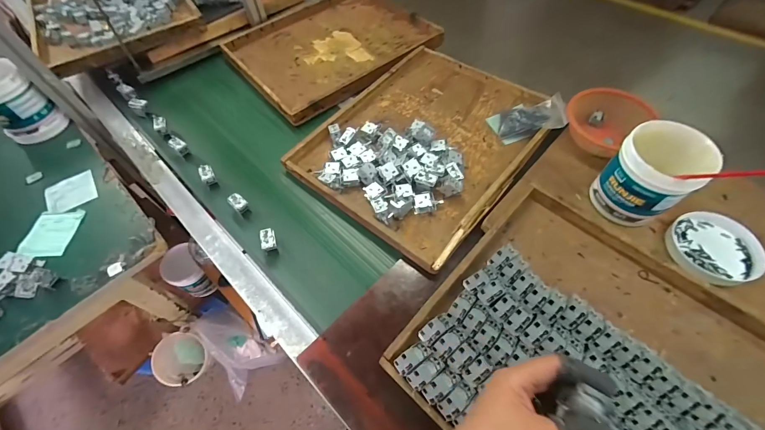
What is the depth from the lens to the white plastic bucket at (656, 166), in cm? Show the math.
Edge pixels: (595, 208), (705, 134)
True size across the view ≈ 21.9 cm
Apparent size = sqrt((705 - 595)^2 + (208 - 134)^2) = 133 px
Focal length ≈ 330 px
Depth = focal length * true size / apparent size = 330 * 21.9 / 133 = 54.3 cm
